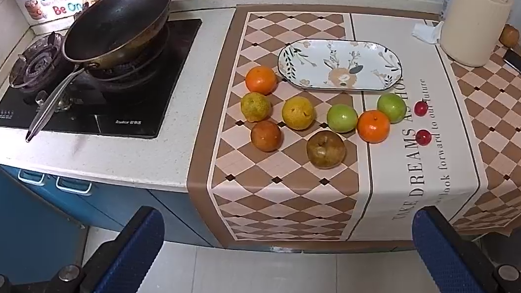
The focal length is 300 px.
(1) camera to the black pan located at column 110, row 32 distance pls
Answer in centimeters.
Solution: Roughly 70.8 centimeters.
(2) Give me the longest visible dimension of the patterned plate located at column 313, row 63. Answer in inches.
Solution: Somewhere around 11.2 inches.
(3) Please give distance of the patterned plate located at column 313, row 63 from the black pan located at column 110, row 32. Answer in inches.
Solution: Best guess: 22.0 inches.
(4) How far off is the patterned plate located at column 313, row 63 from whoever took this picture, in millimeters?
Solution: Close to 691 millimeters.
